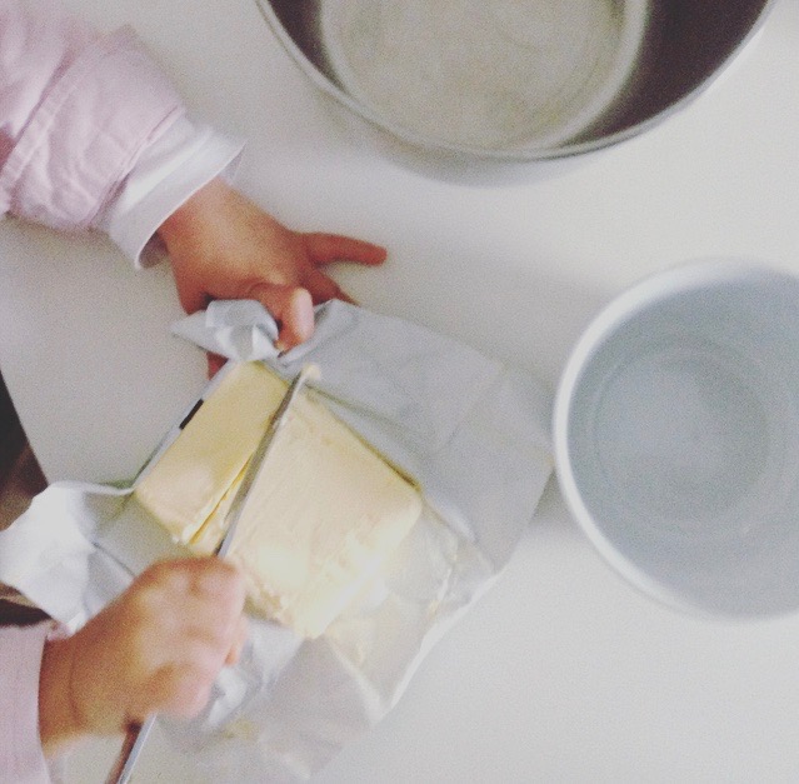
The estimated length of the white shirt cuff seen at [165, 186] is 6 centimetres.
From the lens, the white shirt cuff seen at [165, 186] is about 57 centimetres away.
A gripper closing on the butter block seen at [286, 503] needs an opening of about 7 centimetres.
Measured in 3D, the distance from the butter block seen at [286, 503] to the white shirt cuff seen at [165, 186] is 15 centimetres.
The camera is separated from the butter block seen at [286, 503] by 54 centimetres.
